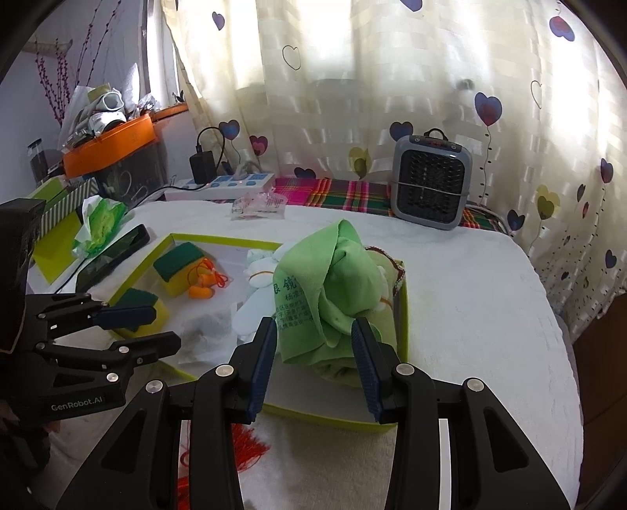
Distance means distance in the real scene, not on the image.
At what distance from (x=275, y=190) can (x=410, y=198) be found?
0.869 feet

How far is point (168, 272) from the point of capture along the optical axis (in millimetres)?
221

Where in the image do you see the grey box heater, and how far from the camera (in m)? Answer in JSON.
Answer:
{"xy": [431, 184], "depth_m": 0.297}

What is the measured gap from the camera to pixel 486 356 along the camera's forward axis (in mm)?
166

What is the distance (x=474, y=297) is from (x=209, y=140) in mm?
550

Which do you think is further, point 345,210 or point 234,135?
point 234,135

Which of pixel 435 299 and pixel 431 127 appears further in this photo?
pixel 431 127

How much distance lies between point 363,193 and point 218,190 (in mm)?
283

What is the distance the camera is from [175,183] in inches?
19.47

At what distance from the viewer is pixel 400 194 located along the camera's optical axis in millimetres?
329

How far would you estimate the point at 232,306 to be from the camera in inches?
7.98

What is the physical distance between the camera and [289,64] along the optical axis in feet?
1.019

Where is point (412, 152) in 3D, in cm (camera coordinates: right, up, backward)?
(13.7, 15.1, -28.6)

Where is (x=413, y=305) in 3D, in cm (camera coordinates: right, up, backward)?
(10.0, -4.1, -22.1)

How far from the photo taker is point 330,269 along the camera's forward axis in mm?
149

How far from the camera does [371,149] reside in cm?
41.4

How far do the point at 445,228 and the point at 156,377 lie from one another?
15.85 inches

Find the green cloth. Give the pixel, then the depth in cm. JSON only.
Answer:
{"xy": [333, 290], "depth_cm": 15.0}

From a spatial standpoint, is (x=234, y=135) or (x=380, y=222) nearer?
(x=380, y=222)
